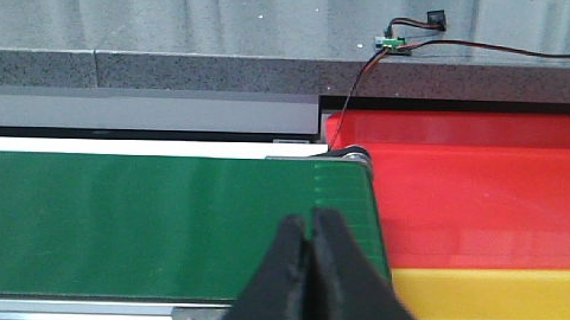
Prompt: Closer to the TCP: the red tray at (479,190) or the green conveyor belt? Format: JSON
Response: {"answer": "green conveyor belt"}

